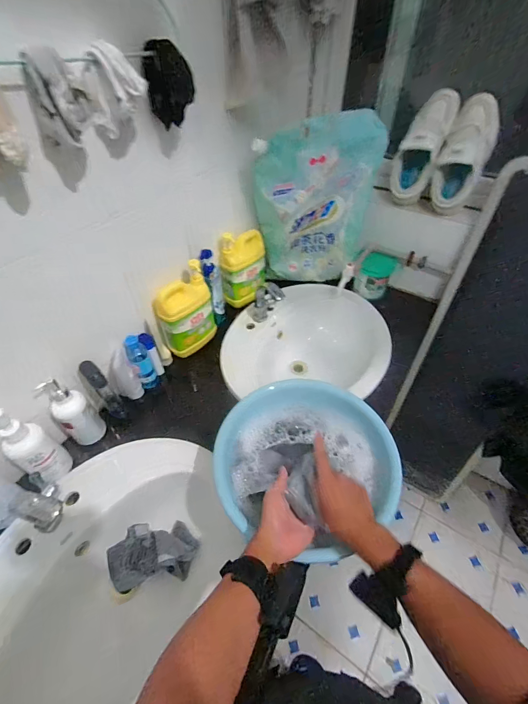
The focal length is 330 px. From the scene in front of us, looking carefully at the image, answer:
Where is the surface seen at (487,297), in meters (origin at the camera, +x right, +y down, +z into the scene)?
(0.720, -0.177, 1.047)

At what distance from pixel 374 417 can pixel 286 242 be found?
0.63m

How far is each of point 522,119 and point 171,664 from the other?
1.19m

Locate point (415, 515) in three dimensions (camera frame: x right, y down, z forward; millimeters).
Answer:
(618, 668, 1329)

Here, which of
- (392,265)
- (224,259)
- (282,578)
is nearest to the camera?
(282,578)

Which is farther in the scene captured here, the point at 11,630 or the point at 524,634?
the point at 524,634

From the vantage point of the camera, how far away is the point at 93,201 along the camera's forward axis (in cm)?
59.9

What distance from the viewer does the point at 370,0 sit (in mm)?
817

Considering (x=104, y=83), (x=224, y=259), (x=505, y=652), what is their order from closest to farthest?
(x=505, y=652) < (x=104, y=83) < (x=224, y=259)

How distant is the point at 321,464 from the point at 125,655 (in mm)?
555

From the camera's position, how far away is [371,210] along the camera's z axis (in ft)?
3.21

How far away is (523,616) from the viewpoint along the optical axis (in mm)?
1115

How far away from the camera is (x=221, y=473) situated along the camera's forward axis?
0.58 metres

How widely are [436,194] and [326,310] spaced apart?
0.43 meters

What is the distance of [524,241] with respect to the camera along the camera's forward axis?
886mm

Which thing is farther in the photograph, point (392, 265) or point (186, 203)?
point (392, 265)

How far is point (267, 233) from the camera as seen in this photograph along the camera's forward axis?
0.99 metres

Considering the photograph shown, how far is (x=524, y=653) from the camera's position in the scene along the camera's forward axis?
337mm

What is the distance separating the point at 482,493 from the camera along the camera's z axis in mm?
1379

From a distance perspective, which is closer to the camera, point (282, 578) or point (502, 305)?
point (282, 578)

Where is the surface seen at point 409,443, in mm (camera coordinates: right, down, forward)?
(618, 386, 1379)

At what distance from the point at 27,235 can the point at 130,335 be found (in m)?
0.29

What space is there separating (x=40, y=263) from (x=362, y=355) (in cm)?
85.3
